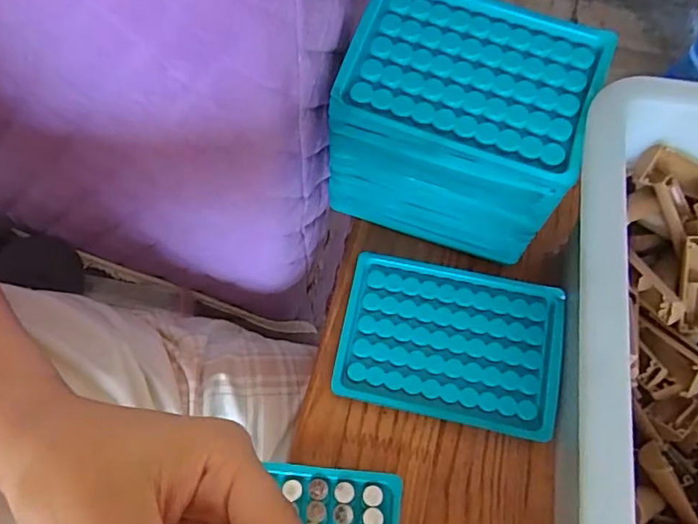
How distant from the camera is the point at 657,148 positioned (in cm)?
30.9

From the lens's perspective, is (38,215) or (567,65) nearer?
(567,65)

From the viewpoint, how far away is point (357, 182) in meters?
0.36

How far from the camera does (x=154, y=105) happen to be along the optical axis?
11.68 inches

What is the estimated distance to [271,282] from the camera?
432 millimetres

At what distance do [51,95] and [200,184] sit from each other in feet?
0.31

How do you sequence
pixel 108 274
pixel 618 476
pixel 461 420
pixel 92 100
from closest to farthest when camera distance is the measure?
pixel 618 476 → pixel 92 100 → pixel 461 420 → pixel 108 274

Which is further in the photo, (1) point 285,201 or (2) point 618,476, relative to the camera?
(1) point 285,201

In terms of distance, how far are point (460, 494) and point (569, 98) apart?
0.23 metres

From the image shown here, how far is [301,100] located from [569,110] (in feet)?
0.46

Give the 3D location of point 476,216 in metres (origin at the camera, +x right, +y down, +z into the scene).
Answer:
(0.076, -0.027, 0.344)

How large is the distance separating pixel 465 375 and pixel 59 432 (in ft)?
0.80

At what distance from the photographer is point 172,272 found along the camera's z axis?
0.46 m

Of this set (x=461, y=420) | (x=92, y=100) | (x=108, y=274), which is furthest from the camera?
(x=108, y=274)

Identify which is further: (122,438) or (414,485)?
(414,485)

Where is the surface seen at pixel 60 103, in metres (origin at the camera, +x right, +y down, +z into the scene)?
(-0.164, -0.090, 0.313)

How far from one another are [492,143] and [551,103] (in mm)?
39

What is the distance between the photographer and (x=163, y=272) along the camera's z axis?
1.530ft

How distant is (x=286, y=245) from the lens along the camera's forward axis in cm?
39.8

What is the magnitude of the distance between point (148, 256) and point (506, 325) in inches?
10.89

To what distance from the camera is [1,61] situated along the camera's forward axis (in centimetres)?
29.8

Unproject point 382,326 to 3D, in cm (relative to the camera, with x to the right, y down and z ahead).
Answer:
(2.1, 4.1, 36.0)

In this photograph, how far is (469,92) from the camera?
0.998 feet
